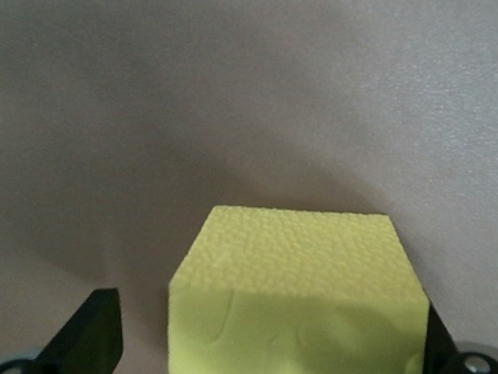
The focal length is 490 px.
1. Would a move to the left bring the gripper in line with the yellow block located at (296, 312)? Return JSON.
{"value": false}
